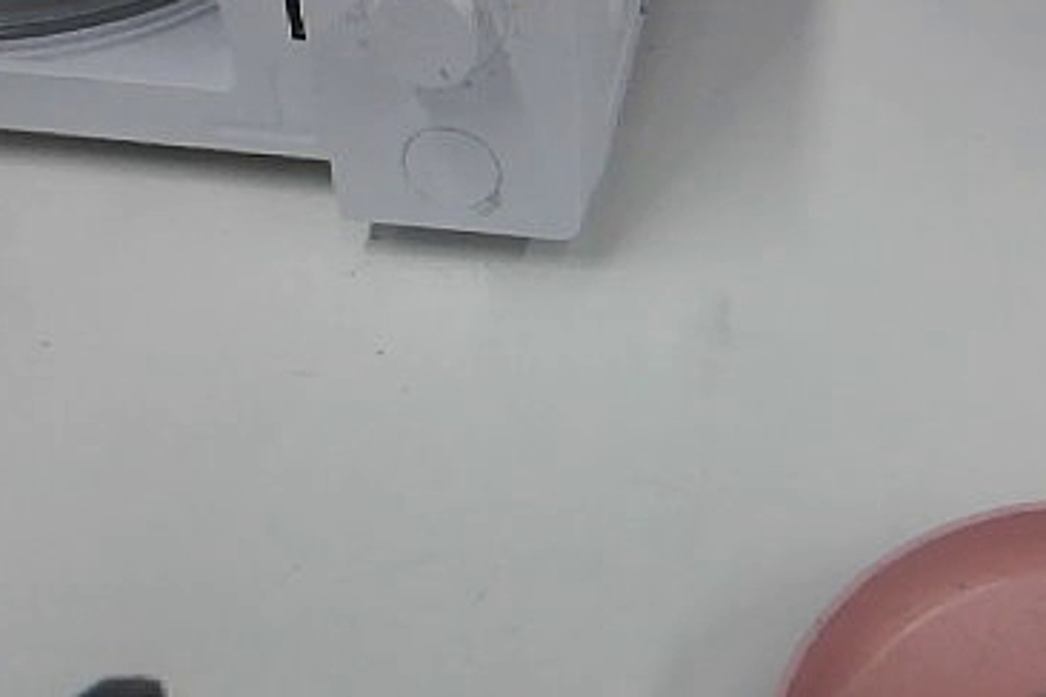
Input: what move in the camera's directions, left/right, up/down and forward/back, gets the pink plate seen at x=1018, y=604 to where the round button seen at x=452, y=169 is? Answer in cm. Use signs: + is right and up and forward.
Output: (-17.1, +14.1, +9.9)
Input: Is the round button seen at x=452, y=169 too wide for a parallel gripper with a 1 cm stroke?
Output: yes
